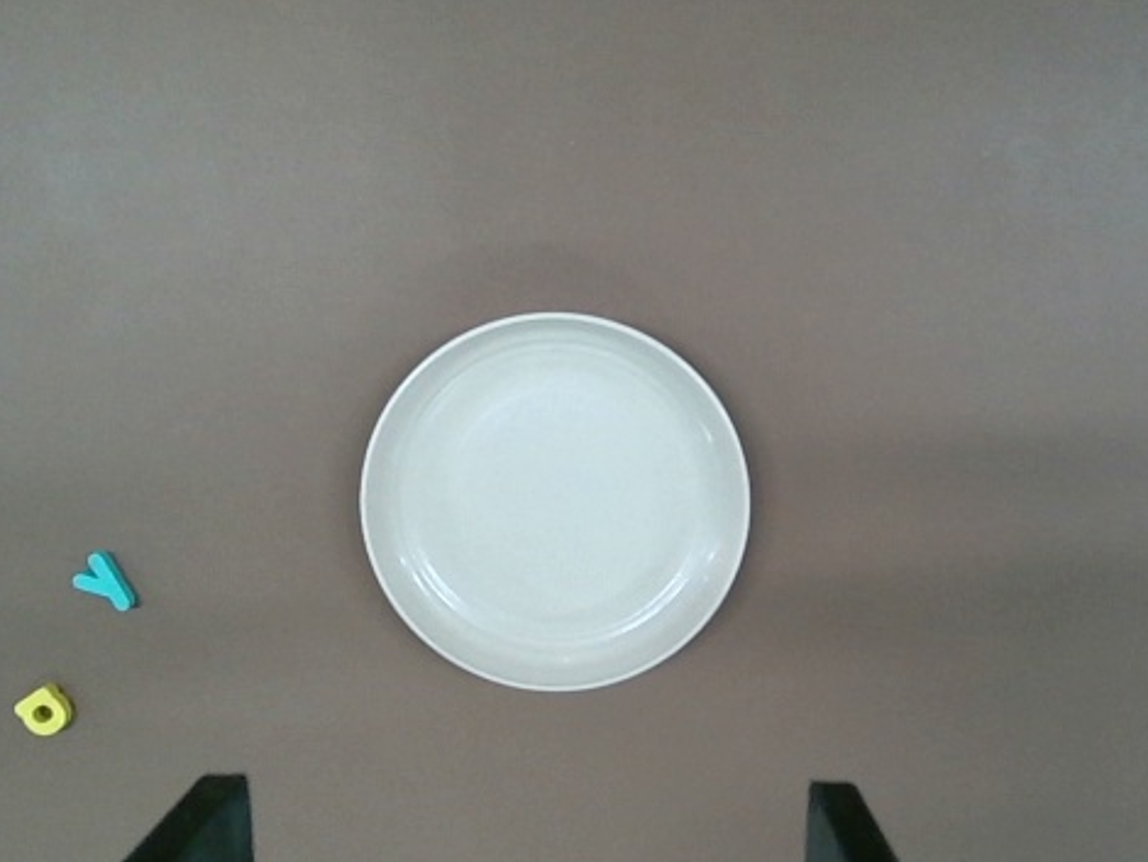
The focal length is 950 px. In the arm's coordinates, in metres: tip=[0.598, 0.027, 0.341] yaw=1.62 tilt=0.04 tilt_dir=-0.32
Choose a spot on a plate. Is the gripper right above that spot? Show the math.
Plate: at (558, 489)
Spot straight below the gripper: (582, 472)
Error right in the image ≈ -0.012 m
Error up in the image ≈ -0.008 m
Image right, in the arm's axes = (cos(yaw), sin(yaw)) = (cos(1.62), sin(1.62)) = (-0.049, 0.999)
Image up, in the arm's axes = (-sin(yaw), cos(yaw)) = (-0.999, -0.049)
Move = error right * image right + error up * image up = -0.012 * (-0.049, 0.999) + (-0.008) * (-0.999, -0.049) = (0.009, -0.012) m
New position = tip + move = (0.598, 0.027) + (0.009, -0.012) = (0.607, 0.015) m
Distance to move = sqrt(0.009^2 + (-0.012)^2) = 0.015 m
Lined up (within 0.02 m)? 0.015 < 0.02, so yes
